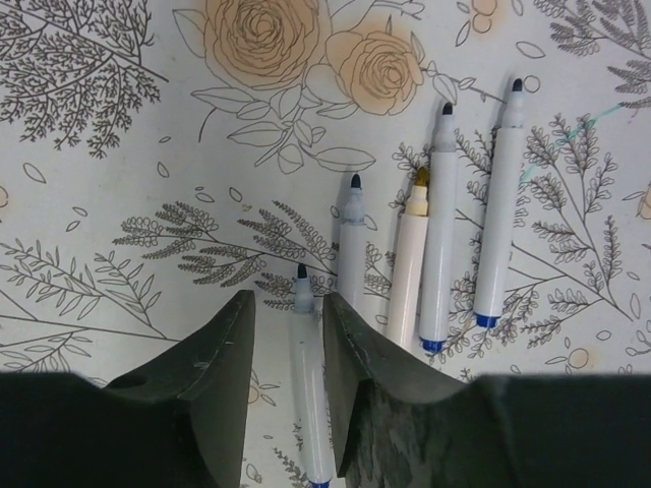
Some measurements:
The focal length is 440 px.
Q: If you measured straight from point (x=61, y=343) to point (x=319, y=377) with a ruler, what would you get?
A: ~9.2 centimeters
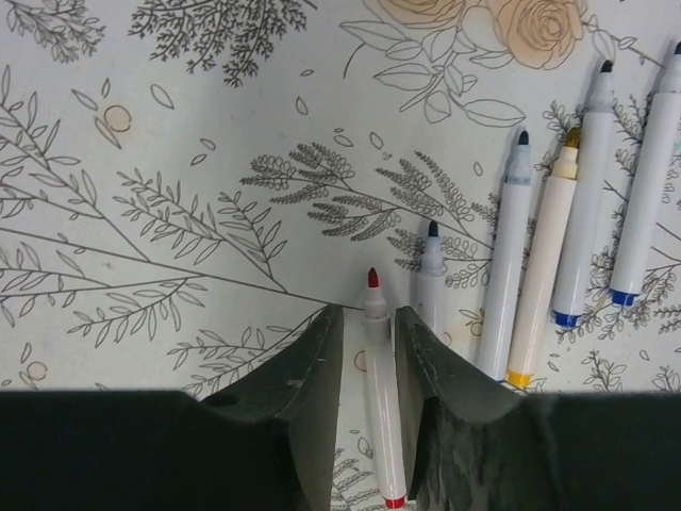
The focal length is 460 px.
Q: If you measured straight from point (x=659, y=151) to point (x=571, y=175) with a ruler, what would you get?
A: ~3.1 centimeters
